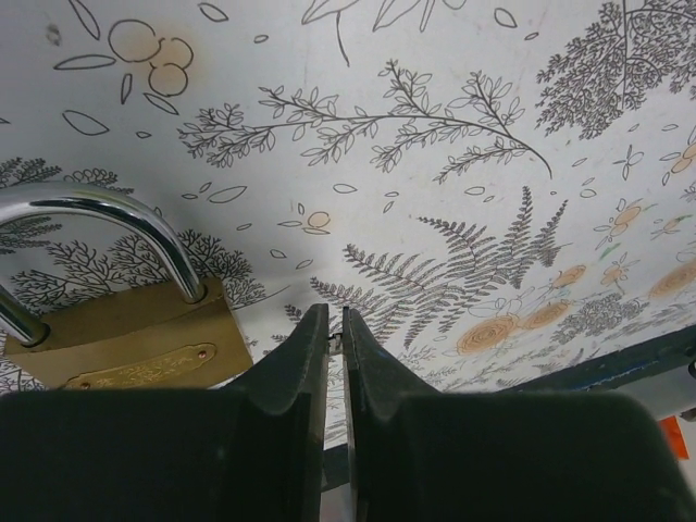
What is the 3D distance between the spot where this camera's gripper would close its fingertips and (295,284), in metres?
0.02

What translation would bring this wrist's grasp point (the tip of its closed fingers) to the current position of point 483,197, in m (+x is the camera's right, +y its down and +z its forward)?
(0.055, -0.043, 0.009)

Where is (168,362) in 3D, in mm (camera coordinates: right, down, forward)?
(-59, 34, 146)

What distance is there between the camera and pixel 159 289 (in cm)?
13.8

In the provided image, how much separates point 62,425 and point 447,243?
157mm

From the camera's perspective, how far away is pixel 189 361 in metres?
0.15

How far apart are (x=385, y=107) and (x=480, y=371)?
0.23 metres

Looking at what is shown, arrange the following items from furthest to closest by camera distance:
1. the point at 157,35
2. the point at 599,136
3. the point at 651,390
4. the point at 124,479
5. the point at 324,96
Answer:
the point at 651,390, the point at 599,136, the point at 324,96, the point at 157,35, the point at 124,479

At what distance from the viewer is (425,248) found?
0.563 ft

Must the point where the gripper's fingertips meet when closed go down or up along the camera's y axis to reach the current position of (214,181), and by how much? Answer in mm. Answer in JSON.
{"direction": "up", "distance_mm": 41}

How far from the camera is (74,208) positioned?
10.2 centimetres

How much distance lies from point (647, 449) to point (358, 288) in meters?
0.15

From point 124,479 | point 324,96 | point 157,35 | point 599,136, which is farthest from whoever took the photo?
point 599,136

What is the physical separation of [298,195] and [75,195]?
0.06 m

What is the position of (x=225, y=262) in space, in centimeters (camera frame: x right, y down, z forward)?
(-3.8, -0.1, 14.3)

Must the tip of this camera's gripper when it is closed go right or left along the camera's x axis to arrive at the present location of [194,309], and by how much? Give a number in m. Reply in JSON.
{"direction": "left", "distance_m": 0.044}

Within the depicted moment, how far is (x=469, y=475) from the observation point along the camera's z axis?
0.100 feet

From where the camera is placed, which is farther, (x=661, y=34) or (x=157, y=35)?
(x=661, y=34)

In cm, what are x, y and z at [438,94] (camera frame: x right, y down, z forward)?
(2.8, -4.8, 11.9)

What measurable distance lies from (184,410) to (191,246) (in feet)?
0.35

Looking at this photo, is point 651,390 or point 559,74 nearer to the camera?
point 559,74

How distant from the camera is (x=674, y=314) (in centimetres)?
34.4

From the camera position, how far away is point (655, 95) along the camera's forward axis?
145mm

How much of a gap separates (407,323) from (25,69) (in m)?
0.18

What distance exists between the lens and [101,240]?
0.12 m

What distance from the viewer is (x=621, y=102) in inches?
5.63
